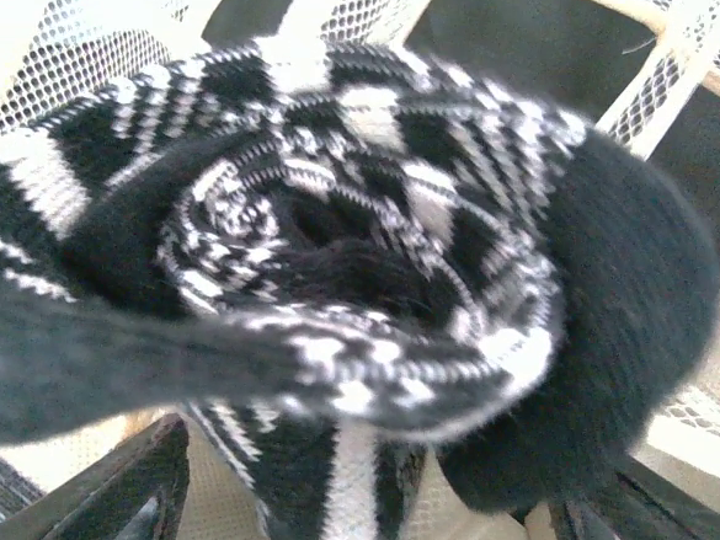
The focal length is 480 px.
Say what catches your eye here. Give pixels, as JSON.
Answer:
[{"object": "black-and-white striped sock", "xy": [362, 252]}]

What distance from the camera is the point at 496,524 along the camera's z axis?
0.171 m

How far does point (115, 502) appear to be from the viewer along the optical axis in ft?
0.223

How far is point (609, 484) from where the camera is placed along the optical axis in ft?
0.225

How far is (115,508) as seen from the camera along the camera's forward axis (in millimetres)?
68

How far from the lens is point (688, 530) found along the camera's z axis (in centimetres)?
5.6

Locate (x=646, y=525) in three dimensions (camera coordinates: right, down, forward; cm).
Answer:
(3.7, 3.3, 6.2)

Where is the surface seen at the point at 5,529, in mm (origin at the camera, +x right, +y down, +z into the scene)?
(-42, 31, 56)

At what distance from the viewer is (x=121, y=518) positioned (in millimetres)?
70

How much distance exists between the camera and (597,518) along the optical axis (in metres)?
0.076

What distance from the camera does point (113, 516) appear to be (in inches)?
2.67
